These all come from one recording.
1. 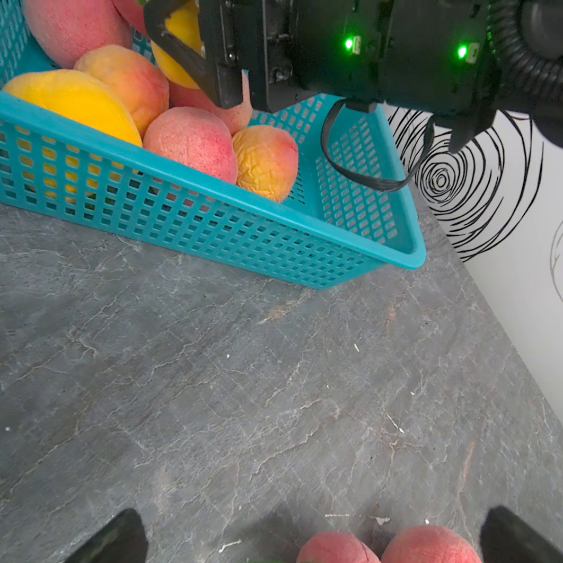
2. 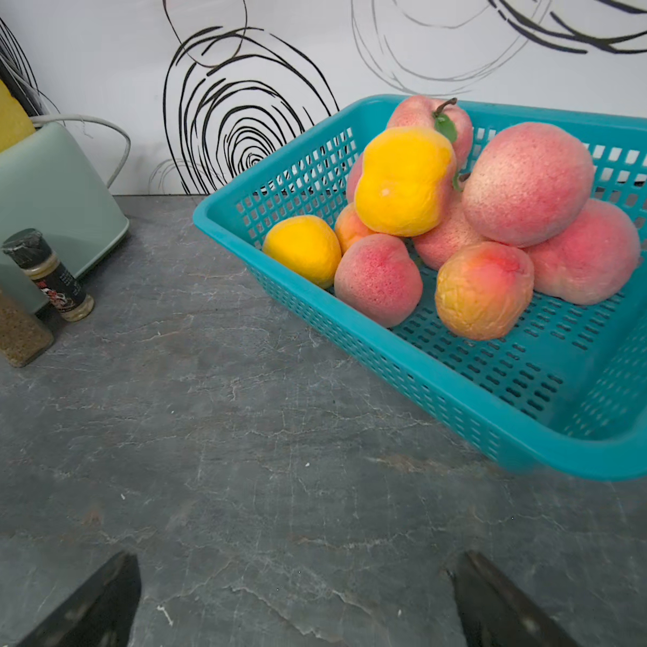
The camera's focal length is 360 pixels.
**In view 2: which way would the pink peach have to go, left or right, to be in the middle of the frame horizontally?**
left

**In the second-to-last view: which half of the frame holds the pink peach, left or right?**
left

